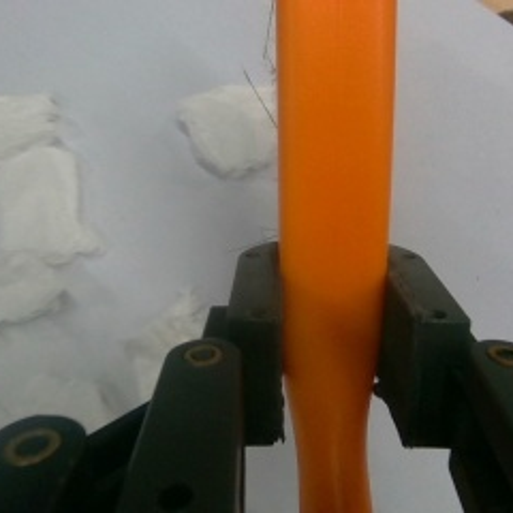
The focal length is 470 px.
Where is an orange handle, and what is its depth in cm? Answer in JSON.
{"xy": [334, 33], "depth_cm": 8.0}
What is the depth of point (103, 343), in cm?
18.8
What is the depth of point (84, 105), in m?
0.22
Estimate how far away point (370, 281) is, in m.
0.09
